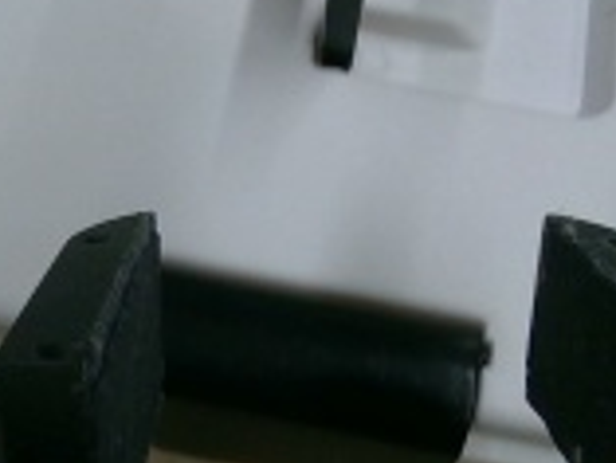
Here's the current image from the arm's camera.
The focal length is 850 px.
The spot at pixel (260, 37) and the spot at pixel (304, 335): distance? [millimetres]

Approx. 61mm

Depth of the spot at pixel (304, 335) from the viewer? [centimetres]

Approx. 14.7cm

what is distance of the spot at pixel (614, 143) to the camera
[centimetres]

Approx. 16.4cm

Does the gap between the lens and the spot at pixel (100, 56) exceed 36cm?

Nope

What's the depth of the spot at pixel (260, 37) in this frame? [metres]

Approx. 0.168m

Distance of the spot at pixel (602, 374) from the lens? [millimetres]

Approx. 88mm

